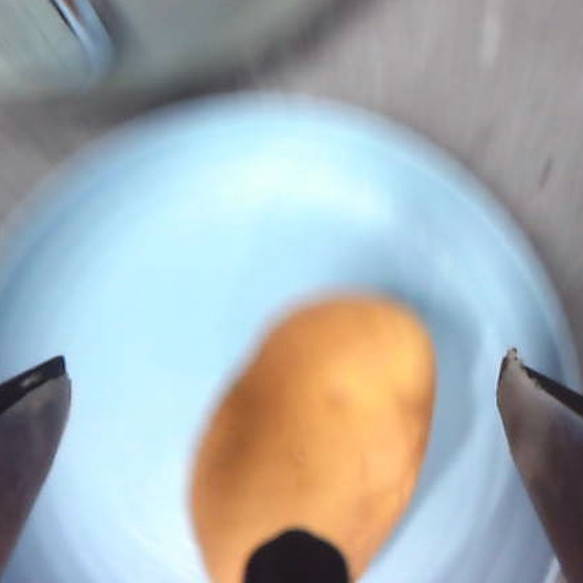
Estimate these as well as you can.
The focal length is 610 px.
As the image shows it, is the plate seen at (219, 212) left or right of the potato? left
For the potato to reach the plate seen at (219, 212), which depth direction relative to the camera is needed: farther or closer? farther
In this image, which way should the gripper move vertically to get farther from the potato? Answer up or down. up
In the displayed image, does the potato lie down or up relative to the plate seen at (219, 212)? down
